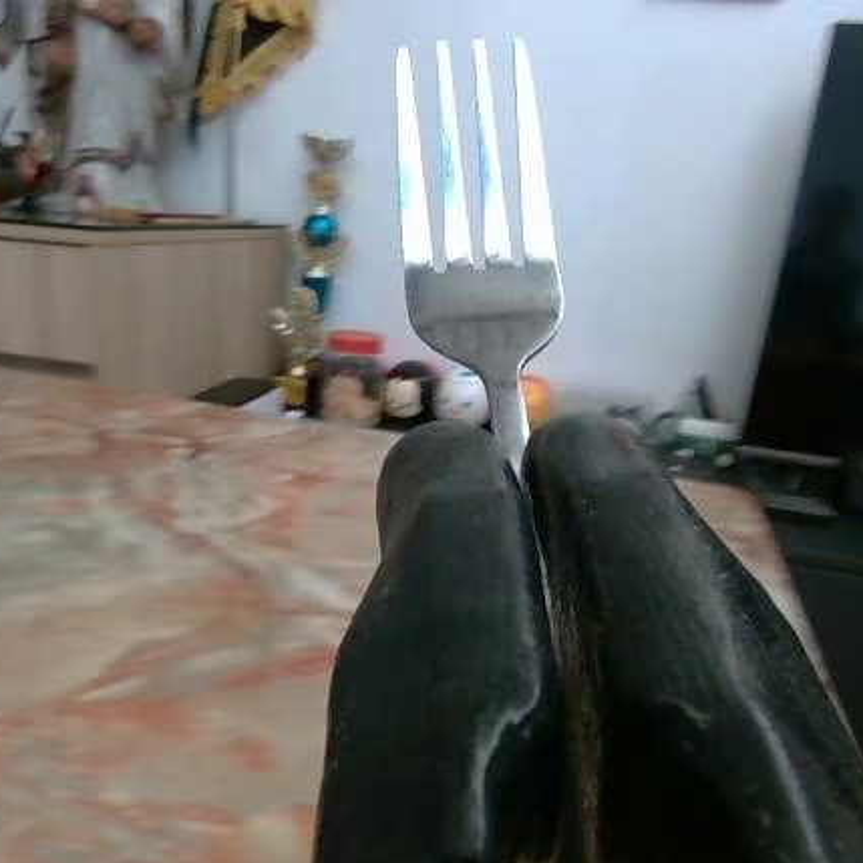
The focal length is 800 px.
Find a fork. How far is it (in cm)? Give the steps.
Location: (489, 312)
Opposite edges: (404, 265), (554, 247)
Apparent size = sqrt((554 - 404)^2 + (265 - 247)^2) = 151 px
Actual size ≈ 2.4 cm
Depth = focal length * actual size / apparent size = 800 * 2.4 / 151 = 12.7 cm
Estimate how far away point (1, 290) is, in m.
1.058
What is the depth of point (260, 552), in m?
0.544
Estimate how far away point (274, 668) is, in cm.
41.1
